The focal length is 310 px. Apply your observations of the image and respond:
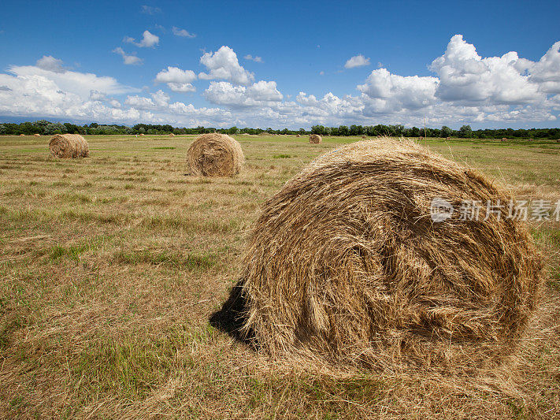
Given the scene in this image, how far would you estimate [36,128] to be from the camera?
63283 mm

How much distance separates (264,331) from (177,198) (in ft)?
23.5

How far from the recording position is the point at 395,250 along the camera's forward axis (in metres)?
3.28

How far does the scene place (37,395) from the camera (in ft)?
9.44

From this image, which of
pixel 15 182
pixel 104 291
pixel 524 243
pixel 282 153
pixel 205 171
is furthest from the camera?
pixel 282 153

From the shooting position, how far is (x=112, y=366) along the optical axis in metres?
3.11

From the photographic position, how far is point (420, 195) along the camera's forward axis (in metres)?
3.14

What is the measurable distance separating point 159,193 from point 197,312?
730cm

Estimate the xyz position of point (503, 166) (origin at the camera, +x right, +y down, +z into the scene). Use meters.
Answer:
(12.75, -2.47, 17.23)

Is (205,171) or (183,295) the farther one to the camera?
(205,171)

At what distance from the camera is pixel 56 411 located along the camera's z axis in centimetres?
272

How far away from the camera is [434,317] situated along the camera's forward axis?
10.5 feet

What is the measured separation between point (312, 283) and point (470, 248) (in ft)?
5.59

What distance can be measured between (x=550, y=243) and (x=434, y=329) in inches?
174

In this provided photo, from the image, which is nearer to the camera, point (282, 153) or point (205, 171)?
point (205, 171)

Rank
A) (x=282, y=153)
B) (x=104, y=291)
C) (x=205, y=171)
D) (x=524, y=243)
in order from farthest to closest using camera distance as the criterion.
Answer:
(x=282, y=153), (x=205, y=171), (x=104, y=291), (x=524, y=243)

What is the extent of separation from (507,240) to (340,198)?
1764 millimetres

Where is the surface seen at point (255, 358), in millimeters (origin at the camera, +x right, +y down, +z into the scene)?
(-261, 1609, 3375)

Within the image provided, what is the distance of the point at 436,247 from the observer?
10.6ft

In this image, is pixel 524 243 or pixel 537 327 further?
pixel 537 327

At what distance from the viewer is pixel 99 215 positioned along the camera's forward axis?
7.69 m

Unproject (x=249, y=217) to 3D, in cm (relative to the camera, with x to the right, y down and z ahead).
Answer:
(-75, 20, 772)

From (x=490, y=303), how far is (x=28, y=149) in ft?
115
